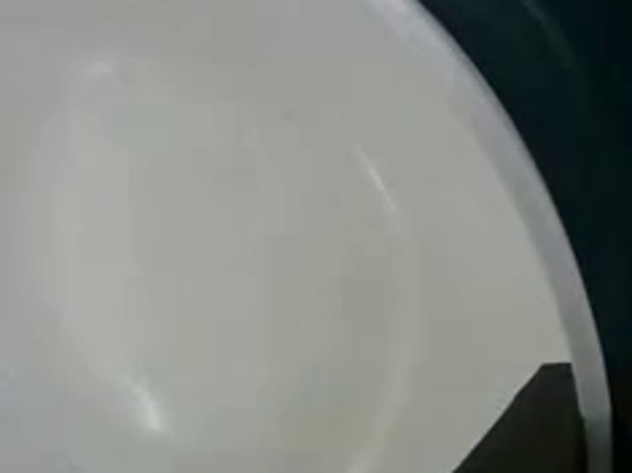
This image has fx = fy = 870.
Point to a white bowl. 57,221
